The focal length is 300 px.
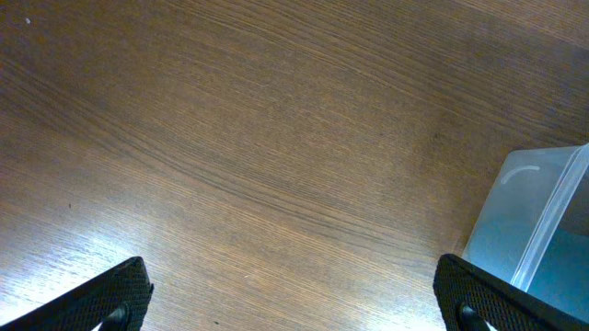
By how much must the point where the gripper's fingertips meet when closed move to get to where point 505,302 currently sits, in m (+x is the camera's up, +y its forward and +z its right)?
(0.003, -0.030, 0.047)

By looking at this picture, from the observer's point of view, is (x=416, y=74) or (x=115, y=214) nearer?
(x=416, y=74)

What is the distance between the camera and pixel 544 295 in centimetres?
31.0

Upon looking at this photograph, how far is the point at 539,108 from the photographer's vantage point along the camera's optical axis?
30.2 cm

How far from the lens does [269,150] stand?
317 mm

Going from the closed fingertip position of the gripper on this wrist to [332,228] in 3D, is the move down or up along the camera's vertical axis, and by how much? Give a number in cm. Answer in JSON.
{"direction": "down", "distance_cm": 3.3}

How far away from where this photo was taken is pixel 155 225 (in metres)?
0.327

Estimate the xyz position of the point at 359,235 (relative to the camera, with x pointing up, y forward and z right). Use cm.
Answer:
(-7.5, 31.9, 6.9)

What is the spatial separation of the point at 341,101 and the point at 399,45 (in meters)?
0.082

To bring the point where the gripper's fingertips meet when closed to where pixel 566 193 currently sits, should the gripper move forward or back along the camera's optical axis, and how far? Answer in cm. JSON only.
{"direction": "forward", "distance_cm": 10.0}

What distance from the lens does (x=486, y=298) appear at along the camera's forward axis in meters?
0.071

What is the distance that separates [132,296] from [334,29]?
11.67 inches

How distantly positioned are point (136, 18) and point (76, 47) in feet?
0.239

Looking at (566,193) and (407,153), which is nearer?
(566,193)

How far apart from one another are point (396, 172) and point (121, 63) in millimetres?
314

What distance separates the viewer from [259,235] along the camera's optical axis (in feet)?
1.061

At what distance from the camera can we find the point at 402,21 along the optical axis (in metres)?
0.303

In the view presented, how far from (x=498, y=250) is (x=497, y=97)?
156 millimetres

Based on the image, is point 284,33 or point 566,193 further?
point 284,33

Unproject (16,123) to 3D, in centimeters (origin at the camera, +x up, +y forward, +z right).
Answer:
(4.7, 32.6, -30.7)

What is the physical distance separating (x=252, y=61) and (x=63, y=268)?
31.5 cm

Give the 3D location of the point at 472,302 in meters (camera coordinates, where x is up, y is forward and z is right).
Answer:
(-0.036, 0.077, 0.046)

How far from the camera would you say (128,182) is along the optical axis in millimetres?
325

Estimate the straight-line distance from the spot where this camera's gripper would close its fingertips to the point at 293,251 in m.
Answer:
0.235

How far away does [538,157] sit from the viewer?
263 mm
